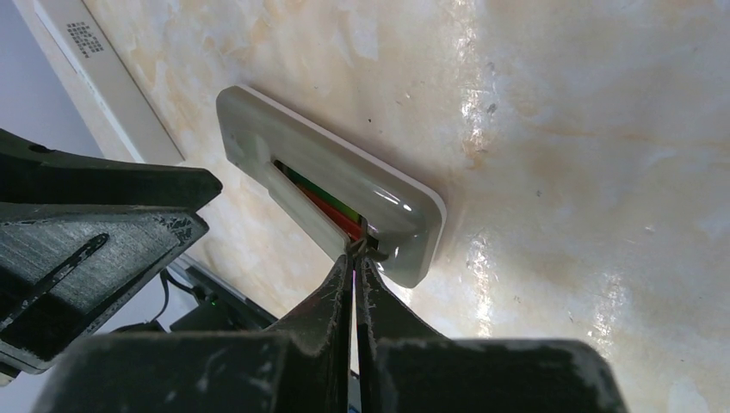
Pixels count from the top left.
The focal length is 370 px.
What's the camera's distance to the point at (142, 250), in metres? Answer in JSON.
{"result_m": 0.15}
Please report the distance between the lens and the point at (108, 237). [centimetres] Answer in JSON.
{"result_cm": 14}
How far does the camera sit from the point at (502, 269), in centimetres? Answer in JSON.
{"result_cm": 14}
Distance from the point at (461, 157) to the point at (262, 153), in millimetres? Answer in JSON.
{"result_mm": 99}
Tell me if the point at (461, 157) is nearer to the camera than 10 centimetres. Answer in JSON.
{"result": false}
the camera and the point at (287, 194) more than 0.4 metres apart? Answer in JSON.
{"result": false}
